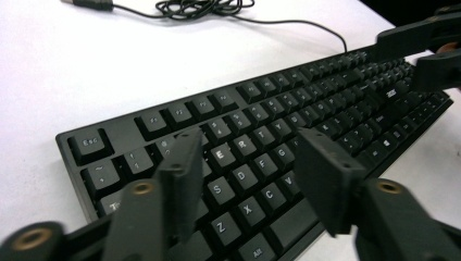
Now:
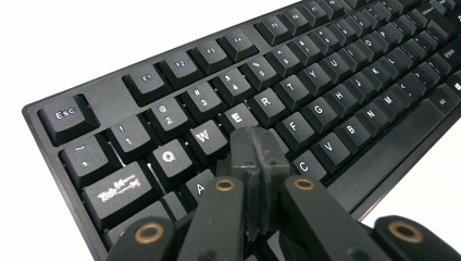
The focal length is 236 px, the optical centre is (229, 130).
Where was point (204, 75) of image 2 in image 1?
[197, 121]
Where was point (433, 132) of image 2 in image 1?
[369, 175]
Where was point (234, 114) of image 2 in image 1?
[217, 152]
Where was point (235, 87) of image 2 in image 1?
[219, 132]
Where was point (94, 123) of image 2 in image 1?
[110, 150]
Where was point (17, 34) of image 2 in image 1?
[51, 80]
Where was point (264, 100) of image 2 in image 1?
[241, 143]
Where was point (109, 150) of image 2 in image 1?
[121, 171]
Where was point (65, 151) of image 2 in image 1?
[88, 170]
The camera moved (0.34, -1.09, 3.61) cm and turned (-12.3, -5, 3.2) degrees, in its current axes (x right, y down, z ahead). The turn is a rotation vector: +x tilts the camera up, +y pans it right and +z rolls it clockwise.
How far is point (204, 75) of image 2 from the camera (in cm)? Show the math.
In image 1: (197, 121)
Lens distortion: small
With the camera's turn undone = (197, 121) rotated by (12.3, 5, -3.2) degrees = (215, 71)
Disparity in x = 215 - 204 = 11 px
Pixels from centre = 215 - 229 = -14 px
Depth = (focal length * move right - pixels from centre * move ahead) / disparity = (236 * 0.34 - (-14) * 3.61) / 11 = (80.24 - (-50.54)) / 11 = 130.78 / 11 = 11.9 cm
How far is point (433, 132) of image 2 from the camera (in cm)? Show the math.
In image 1: (369, 175)
Lens distortion: small
With the camera's turn undone = (369, 175) rotated by (12.3, 5, -3.2) degrees = (397, 116)
Disparity in x = 397 - 433 = -36 px
Pixels from centre = 397 - 229 = 168 px
Depth = (focal length * move right - pixels from centre * move ahead) / disparity = (236 * 0.34 - 168 * 3.61) / (-36) = (80.24 - 606.48) / (-36) = -526.24 / (-36) = 14.6 cm
